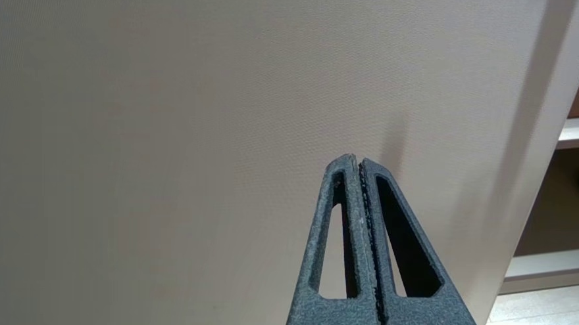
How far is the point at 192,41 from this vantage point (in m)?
0.421

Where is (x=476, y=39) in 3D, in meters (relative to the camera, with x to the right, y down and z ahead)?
(0.198, -0.131, 0.447)

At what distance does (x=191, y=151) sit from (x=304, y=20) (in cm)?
19.1

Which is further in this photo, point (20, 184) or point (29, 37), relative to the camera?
point (20, 184)

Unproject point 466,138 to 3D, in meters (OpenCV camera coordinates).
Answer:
(0.221, -0.030, 0.524)

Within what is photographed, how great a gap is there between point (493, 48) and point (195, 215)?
0.402 m

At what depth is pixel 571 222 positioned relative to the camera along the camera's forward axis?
982 millimetres

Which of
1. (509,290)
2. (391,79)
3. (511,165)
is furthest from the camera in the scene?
(509,290)

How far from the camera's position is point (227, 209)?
0.551m

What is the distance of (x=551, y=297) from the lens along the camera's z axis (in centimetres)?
90.0

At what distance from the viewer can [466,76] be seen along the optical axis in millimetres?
472

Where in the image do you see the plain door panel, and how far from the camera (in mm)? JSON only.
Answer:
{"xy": [160, 140], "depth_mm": 481}

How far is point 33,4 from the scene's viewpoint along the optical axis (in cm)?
39.1

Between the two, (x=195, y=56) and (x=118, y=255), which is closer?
(x=195, y=56)

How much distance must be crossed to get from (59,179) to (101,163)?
0.177ft

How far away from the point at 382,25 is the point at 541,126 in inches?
10.31

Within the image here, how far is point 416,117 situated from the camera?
0.497 m

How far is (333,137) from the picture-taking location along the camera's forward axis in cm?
50.2
